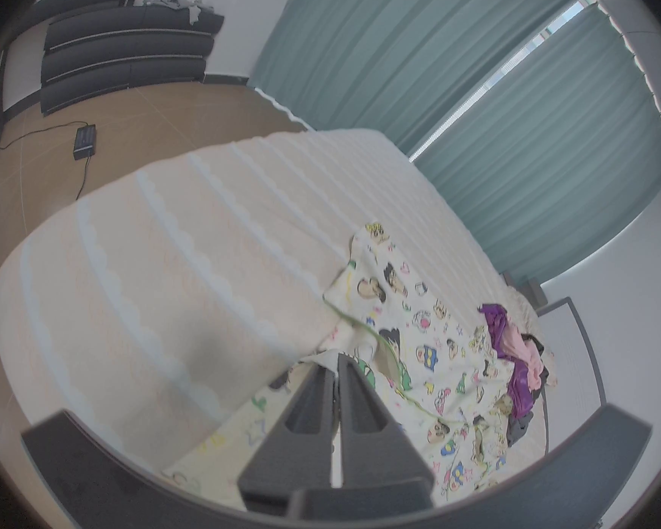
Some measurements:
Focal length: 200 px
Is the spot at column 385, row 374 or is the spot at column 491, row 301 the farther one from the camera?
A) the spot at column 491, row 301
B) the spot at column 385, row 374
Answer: A)
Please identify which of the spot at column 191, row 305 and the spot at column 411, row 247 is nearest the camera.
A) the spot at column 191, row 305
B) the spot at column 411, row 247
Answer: A)
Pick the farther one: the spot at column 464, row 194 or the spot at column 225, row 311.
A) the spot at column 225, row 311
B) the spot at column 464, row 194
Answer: B)
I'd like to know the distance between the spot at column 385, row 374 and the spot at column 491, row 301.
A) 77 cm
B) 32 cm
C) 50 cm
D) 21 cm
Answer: A)
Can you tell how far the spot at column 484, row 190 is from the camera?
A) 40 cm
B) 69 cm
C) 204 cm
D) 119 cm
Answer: D)
